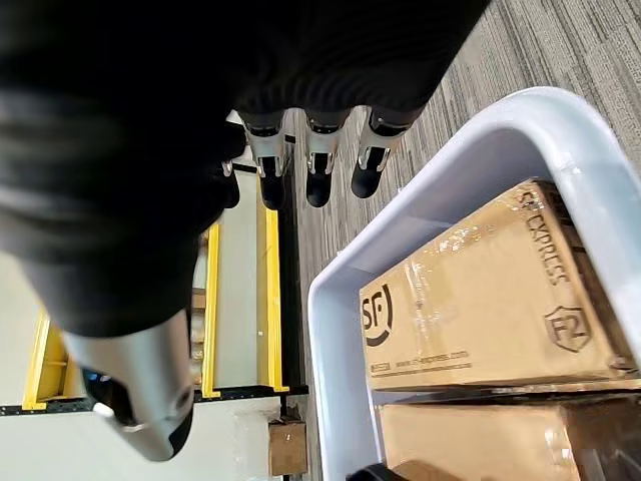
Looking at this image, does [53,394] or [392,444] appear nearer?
[392,444]

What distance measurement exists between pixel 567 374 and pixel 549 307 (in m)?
0.026

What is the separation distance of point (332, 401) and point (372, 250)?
0.485 ft

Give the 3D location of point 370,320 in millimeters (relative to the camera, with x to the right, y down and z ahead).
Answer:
(51, 51, 249)

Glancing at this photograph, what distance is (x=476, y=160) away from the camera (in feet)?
0.515

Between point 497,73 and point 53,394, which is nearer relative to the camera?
point 497,73

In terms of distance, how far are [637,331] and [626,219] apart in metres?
0.034

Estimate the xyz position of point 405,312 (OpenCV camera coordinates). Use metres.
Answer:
(0.067, 0.038, 0.213)

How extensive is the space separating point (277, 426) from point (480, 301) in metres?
1.122

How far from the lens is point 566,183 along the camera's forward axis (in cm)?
11.0

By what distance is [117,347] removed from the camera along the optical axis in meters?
0.061

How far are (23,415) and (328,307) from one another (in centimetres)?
127.9

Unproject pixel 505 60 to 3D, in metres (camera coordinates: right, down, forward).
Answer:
(0.325, -0.317, 0.516)

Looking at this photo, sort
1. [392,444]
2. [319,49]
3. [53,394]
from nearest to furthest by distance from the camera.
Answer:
[319,49] < [392,444] < [53,394]

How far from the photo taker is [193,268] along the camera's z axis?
65 mm

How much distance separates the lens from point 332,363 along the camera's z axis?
305 millimetres

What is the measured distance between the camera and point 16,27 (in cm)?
3.8

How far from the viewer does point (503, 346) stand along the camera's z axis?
0.148 meters

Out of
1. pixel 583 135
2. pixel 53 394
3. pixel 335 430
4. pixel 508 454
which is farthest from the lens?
pixel 53 394

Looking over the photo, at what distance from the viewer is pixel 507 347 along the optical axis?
146 mm

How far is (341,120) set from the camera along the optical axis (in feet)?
0.392

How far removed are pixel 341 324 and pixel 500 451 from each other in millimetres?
167

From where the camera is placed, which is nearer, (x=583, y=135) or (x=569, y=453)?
(x=583, y=135)
